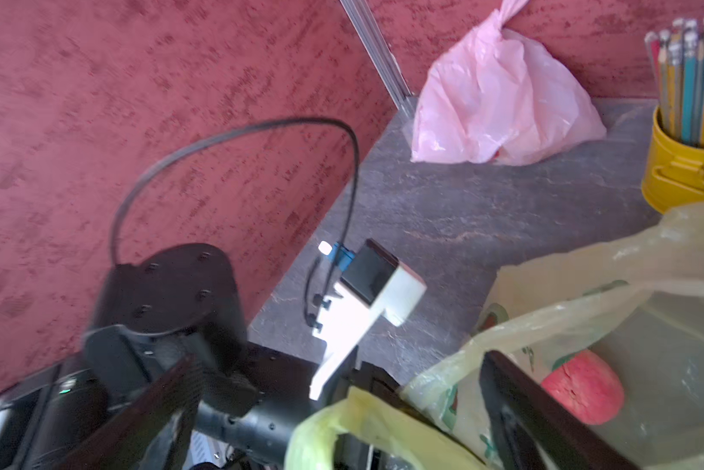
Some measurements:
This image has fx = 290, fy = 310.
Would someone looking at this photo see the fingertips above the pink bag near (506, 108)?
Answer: No.
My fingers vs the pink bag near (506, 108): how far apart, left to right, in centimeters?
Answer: Right 21.4 cm.
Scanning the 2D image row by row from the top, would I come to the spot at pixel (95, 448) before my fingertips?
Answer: No.
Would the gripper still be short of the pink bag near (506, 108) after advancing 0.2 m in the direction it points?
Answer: Yes.
